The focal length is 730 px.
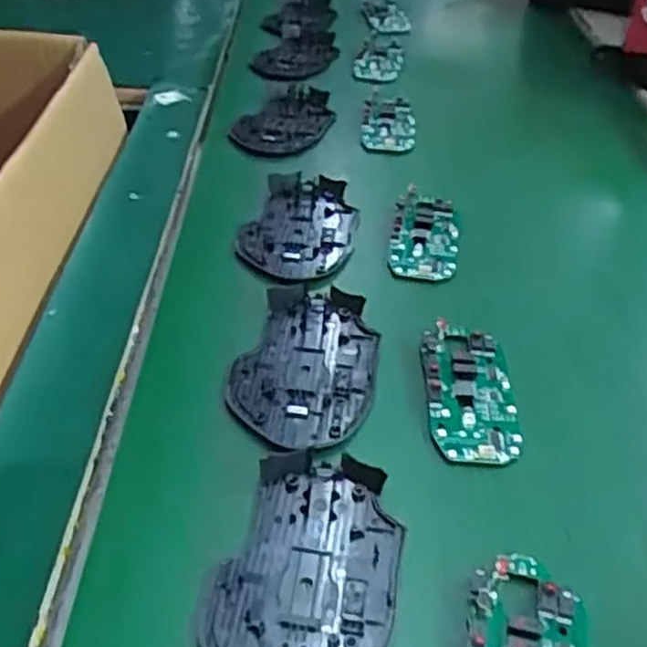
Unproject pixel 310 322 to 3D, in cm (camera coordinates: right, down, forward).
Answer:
(-0.7, -0.1, 42.0)

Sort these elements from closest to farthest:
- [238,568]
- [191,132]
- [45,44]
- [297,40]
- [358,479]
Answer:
[238,568] → [358,479] → [45,44] → [191,132] → [297,40]

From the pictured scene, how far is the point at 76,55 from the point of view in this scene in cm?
49.2

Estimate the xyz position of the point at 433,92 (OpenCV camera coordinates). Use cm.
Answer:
(9.8, -20.5, 64.8)

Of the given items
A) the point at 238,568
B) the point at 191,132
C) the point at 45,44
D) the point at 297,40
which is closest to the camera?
the point at 238,568

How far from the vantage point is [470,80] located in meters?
0.69

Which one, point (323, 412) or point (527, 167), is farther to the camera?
point (527, 167)

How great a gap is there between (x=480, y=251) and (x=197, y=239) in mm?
210

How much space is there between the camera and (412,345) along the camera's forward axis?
1.338ft

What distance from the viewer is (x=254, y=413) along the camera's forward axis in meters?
0.37

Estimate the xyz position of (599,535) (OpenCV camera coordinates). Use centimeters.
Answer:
(12.8, 9.8, 34.0)

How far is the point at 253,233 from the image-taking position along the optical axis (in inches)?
18.76

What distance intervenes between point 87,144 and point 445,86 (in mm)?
324

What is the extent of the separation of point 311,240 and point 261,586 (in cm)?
24.4

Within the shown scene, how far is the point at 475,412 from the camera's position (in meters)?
0.37

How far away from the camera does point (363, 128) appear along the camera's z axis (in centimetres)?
58.1

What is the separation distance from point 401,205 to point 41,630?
338mm

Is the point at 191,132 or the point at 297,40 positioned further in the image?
the point at 297,40

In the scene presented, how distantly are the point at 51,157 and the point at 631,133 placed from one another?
0.47 metres

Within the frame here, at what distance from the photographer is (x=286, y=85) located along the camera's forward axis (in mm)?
611

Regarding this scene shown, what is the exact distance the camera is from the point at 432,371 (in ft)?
1.28

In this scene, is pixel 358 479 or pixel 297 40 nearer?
pixel 358 479

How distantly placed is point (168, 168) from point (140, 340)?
0.539 ft
